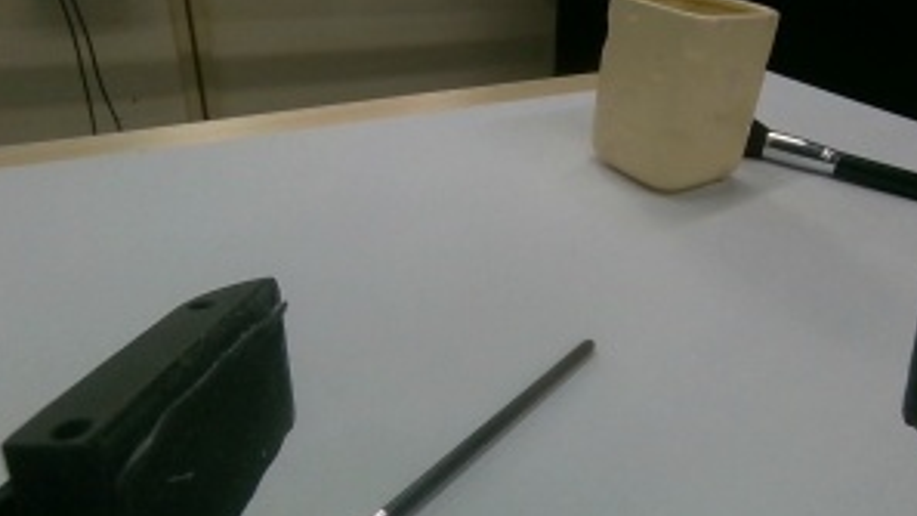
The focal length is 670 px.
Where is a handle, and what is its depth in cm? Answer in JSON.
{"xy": [896, 180], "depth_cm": 44.8}
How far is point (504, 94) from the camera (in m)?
0.63
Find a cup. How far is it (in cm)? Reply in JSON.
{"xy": [686, 47], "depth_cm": 36.6}
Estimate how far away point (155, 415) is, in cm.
6.4
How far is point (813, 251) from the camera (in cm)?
37.2
